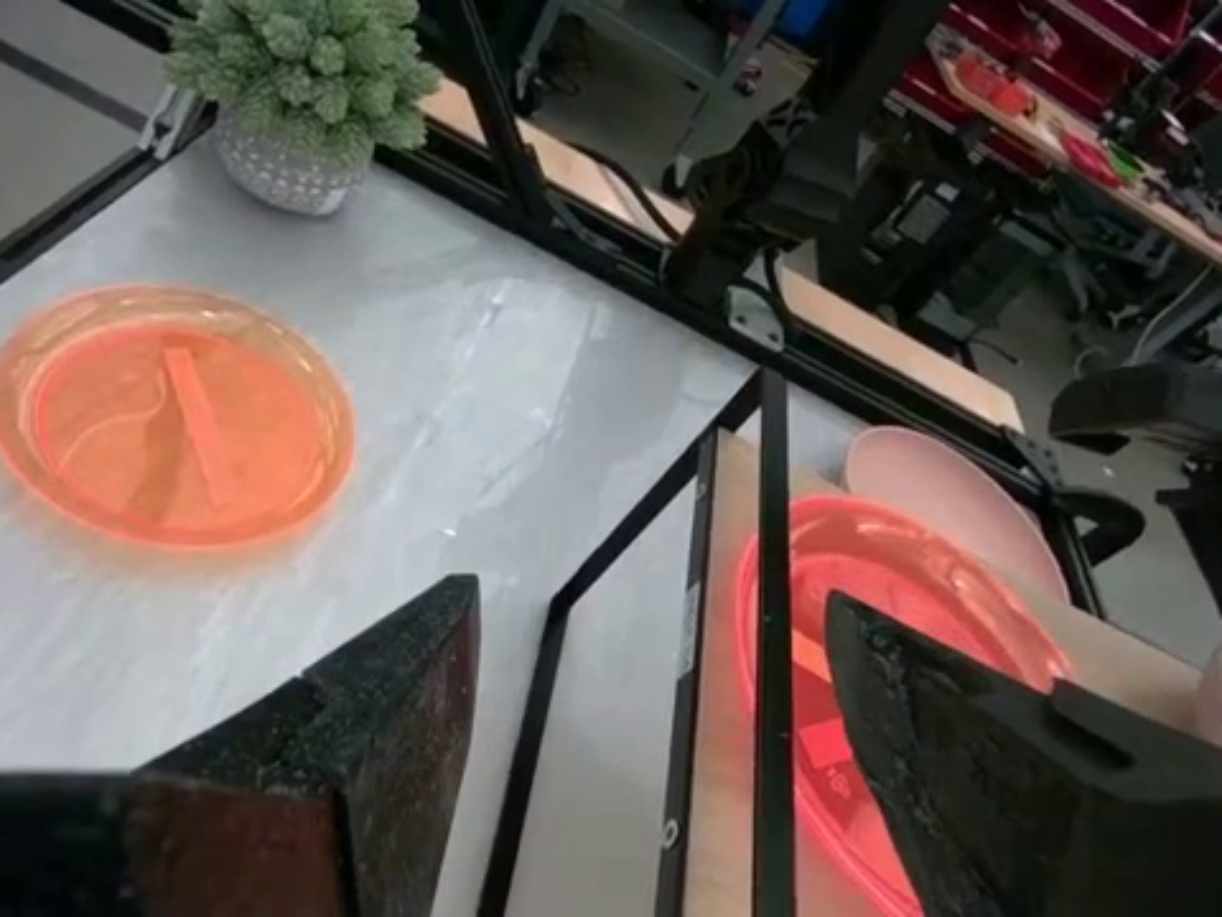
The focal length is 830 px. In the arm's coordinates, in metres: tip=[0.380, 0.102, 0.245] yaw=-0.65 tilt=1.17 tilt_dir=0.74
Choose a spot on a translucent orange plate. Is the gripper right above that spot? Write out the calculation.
Translucent orange plate: at (169, 406)
Going straight down, the gripper lands: below the picture
Error right in the picture ~ -0.114 m
Error up in the picture ~ 0.225 m
Picture right, in the arm's axes = (cos(yaw), sin(yaw)) = (cos(-0.65), sin(-0.65)) = (0.796, -0.605)
Picture up, in the arm's axes = (-sin(yaw), cos(yaw)) = (0.605, 0.796)
Move = error right * picture right + error up * picture up = -0.114 * (0.796, -0.605) + 0.225 * (0.605, 0.796) = (0.045, 0.248) m
Goal = tip + move = (0.380, 0.102) + (0.045, 0.248) = (0.425, 0.350) m
Distance to move = sqrt(0.045**2 + 0.248**2) = 0.252 m
Lined up (within 0.02 m)? 0.252 >= 0.02, so no
